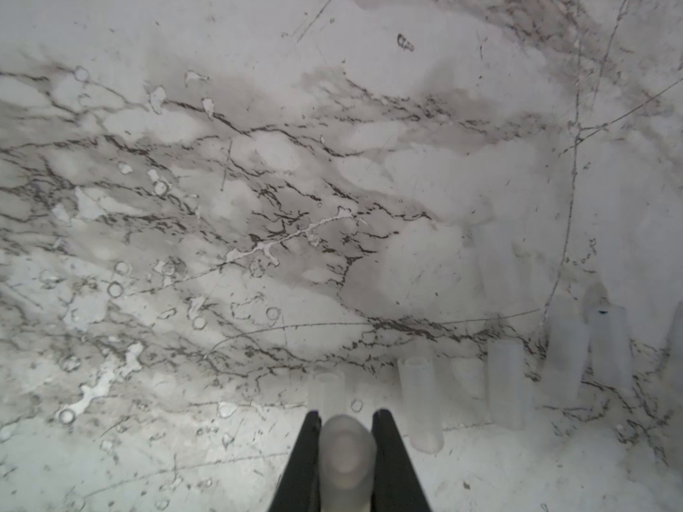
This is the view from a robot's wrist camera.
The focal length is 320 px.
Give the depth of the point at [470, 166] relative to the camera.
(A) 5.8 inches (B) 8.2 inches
A
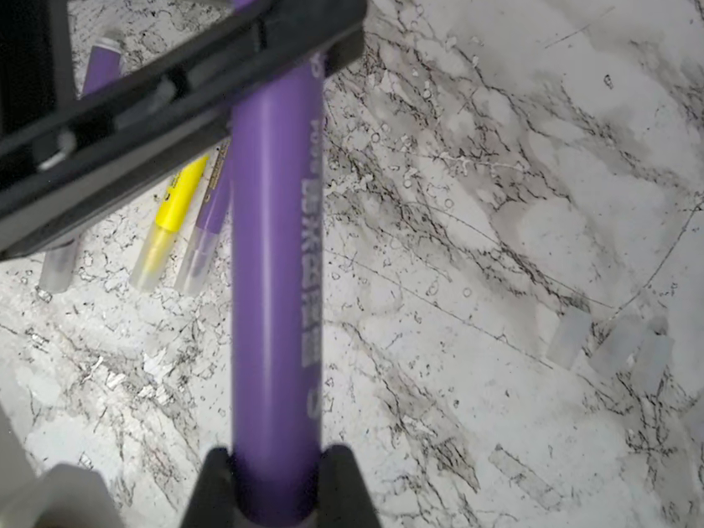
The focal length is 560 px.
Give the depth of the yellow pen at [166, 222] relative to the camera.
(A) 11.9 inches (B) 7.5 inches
A
